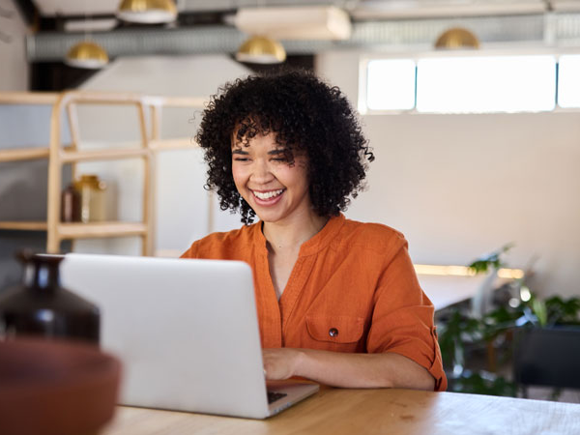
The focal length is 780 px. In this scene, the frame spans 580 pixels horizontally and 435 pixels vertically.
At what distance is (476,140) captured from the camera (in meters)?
7.77

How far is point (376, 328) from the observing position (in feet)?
5.78

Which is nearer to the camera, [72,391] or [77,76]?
[72,391]

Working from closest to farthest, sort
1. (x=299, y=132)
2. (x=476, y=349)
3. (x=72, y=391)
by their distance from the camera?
1. (x=72, y=391)
2. (x=299, y=132)
3. (x=476, y=349)

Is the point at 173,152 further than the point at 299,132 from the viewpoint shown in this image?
Yes

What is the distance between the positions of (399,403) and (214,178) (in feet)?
3.49

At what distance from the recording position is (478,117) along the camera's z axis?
7.74 meters

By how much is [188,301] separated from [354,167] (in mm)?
1076

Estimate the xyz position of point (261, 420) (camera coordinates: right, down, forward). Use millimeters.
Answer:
(-45, 321, 1239)

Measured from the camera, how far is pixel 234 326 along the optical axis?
1.16 m

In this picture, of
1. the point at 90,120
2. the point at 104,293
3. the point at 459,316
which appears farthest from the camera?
the point at 90,120

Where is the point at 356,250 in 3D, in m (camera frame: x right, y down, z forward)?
(0.16, 0.08, 1.88)

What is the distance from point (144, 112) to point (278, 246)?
2.50 metres

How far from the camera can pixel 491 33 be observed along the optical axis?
7.74 meters

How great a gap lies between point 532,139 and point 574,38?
1039mm

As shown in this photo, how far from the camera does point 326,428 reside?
120cm

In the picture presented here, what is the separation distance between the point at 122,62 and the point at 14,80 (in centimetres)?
135

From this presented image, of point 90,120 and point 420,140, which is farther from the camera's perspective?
point 90,120

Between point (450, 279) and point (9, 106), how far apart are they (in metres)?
3.39

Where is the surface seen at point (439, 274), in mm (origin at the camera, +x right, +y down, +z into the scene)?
(1218, 461, 6398)

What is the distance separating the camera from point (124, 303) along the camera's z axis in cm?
115

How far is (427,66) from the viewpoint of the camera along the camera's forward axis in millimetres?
8034

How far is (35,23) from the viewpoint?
961 cm
